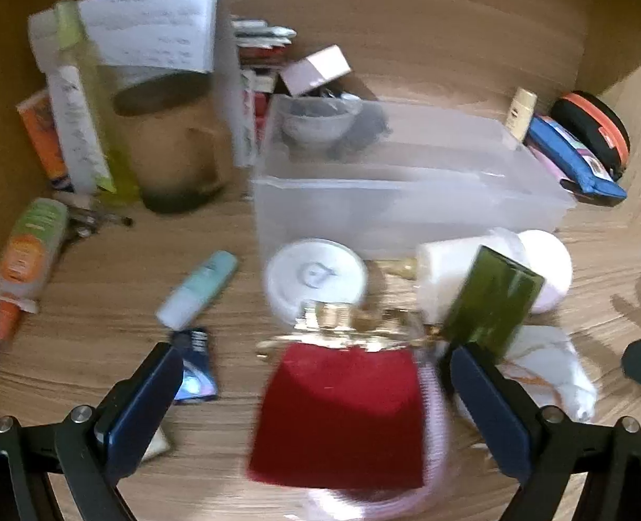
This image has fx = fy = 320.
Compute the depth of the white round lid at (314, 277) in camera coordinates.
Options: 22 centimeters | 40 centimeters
22 centimeters
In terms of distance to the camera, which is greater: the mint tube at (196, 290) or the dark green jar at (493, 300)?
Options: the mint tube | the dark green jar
the mint tube
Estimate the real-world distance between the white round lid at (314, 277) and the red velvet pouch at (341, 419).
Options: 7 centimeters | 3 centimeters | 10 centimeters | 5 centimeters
10 centimeters
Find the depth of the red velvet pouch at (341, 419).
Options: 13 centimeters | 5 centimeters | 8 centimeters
13 centimeters
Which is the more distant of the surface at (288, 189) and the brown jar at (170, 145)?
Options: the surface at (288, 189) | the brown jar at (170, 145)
the brown jar at (170, 145)
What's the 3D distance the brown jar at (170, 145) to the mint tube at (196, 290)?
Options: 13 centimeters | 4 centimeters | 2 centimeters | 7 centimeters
13 centimeters
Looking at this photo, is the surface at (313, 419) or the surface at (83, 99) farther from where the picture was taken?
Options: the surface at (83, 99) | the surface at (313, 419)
the surface at (83, 99)
